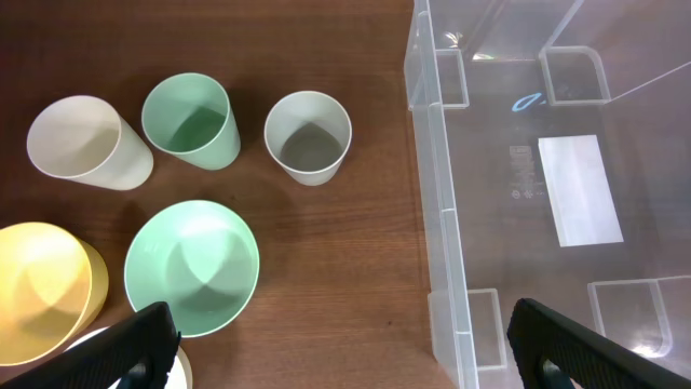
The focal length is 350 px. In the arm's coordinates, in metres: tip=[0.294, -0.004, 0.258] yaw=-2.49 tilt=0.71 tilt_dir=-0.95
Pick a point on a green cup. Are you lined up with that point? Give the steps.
Green cup: at (188, 119)
Spot straight below the gripper: (337, 296)
Error right in the picture ≈ -0.158 m
Error up in the picture ≈ 0.178 m
Picture right, in the arm's axes = (cos(yaw), sin(yaw)) = (cos(-2.49), sin(-2.49)) = (-0.795, -0.606)
Picture up, in the arm's axes = (-sin(yaw), cos(yaw)) = (0.606, -0.795)
Move = error right × picture right + error up × picture up = -0.158 × (-0.795, -0.606) + 0.178 × (0.606, -0.795) = (0.233, -0.046) m
Goal = tip + move = (0.294, -0.004) + (0.233, -0.046) = (0.527, -0.050) m
Distance to move = √(0.233² + (-0.046)²) = 0.237 m
Lined up (within 0.02 m)? 0.237 ≥ 0.02, so no
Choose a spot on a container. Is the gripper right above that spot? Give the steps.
Container: at (536, 71)
Spot straight below the gripper: (337, 296)
Error right in the picture ≈ 0.239 m
Error up in the picture ≈ 0.263 m
Picture right, in the arm's axes = (cos(yaw), sin(yaw)) = (cos(-2.49), sin(-2.49)) = (-0.795, -0.606)
Picture up, in the arm's axes = (-sin(yaw), cos(yaw)) = (0.606, -0.795)
Move = error right × picture right + error up × picture up = 0.239 × (-0.795, -0.606) + 0.263 × (0.606, -0.795) = (-0.031, -0.354) m
Goal = tip + move = (0.294, -0.004) + (-0.031, -0.354) = (0.263, -0.358) m
Distance to move = √((-0.031)² + (-0.354)²) = 0.355 m
Lined up (within 0.02 m)? 0.355 ≥ 0.02, so no
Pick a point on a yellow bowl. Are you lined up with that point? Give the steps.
Yellow bowl: at (54, 271)
Spot straight below the gripper: (337, 296)
Error right in the picture ≈ -0.285 m
Error up in the picture ≈ 0.022 m
Picture right, in the arm's axes = (cos(yaw), sin(yaw)) = (cos(-2.49), sin(-2.49)) = (-0.795, -0.606)
Picture up, in the arm's axes = (-sin(yaw), cos(yaw)) = (0.606, -0.795)
Move = error right × picture right + error up × picture up = -0.285 × (-0.795, -0.606) + 0.022 × (0.606, -0.795) = (0.240, 0.155) m
Goal = tip + move = (0.294, -0.004) + (0.240, 0.155) = (0.534, 0.151) m
Distance to move = √(0.240² + 0.155²) = 0.286 m
Lined up (within 0.02 m)? 0.286 ≥ 0.02, so no
